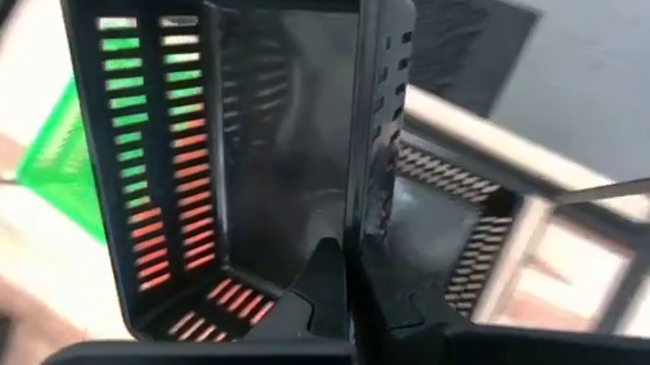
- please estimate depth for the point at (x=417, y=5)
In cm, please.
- about 71.1 centimeters
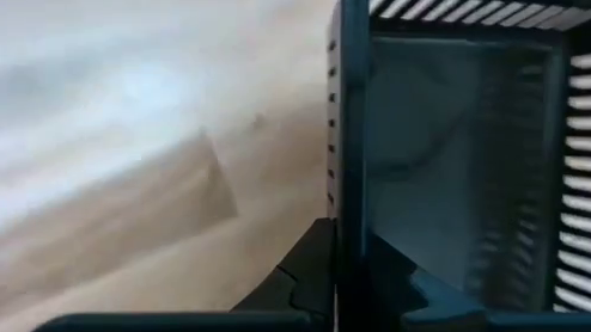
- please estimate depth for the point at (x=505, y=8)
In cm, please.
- about 16.2 centimeters
